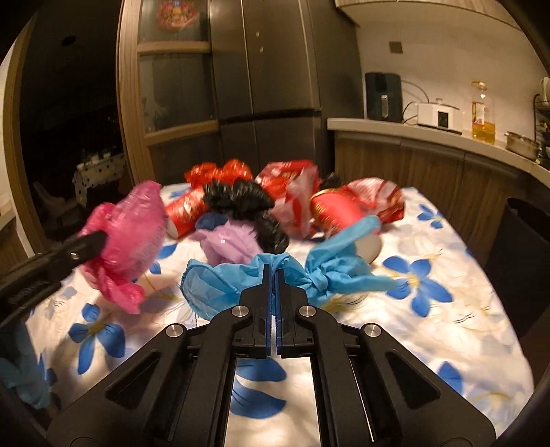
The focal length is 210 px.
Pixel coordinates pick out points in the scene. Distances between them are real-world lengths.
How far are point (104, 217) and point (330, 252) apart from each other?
0.587 feet

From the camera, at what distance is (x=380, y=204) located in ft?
0.884

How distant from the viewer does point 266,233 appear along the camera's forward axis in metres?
0.227

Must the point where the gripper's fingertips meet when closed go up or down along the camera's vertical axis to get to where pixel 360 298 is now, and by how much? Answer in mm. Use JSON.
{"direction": "down", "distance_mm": 45}

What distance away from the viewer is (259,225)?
24.0 centimetres

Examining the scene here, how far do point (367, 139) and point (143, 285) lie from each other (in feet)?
3.032

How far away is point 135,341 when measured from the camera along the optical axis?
5.62 inches

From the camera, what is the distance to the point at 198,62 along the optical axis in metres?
1.055

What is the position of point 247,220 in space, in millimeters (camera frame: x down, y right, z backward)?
(2, -30, -252)

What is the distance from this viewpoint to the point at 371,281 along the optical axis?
118 millimetres

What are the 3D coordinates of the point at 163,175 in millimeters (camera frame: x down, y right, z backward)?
(-267, -667, -1144)

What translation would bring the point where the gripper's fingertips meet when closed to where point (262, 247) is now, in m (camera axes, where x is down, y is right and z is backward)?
(-0.006, -0.012, -0.094)

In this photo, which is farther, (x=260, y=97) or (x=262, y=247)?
(x=260, y=97)

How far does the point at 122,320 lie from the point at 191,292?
0.133 meters

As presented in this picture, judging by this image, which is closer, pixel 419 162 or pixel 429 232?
pixel 429 232

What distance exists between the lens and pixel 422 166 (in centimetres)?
67.4

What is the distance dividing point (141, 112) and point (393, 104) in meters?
1.378

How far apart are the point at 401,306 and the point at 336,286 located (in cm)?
11.1

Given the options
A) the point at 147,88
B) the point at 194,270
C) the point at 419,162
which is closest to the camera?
the point at 194,270

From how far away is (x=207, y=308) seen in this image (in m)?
0.120

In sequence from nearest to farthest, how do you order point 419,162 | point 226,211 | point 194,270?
1. point 194,270
2. point 226,211
3. point 419,162

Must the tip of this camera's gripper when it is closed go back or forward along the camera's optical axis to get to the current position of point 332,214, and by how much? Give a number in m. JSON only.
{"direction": "forward", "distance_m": 0.094}

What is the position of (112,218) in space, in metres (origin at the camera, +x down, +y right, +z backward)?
(0.000, -0.129, -0.133)

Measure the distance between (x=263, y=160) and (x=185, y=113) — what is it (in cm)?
63.6

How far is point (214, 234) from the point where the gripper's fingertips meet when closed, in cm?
10.4

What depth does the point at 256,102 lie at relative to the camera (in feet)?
3.128

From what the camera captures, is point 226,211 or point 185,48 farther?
point 185,48
